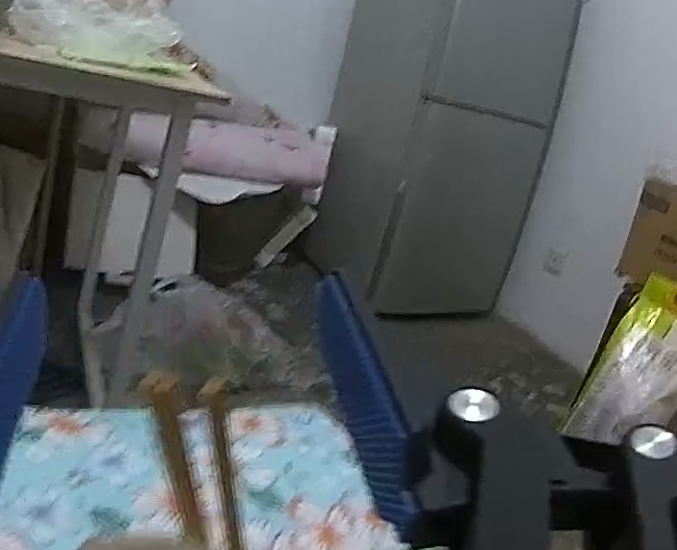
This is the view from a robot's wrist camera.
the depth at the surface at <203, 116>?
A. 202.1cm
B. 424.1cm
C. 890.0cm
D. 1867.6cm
A. 202.1cm
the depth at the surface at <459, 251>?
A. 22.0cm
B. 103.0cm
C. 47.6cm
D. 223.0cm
D. 223.0cm
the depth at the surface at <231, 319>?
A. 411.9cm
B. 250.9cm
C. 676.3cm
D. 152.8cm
D. 152.8cm
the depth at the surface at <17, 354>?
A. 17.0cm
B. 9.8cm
B. 9.8cm
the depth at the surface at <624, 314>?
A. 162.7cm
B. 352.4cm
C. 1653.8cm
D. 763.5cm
A. 162.7cm
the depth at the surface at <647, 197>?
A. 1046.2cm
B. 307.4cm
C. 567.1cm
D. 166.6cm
D. 166.6cm
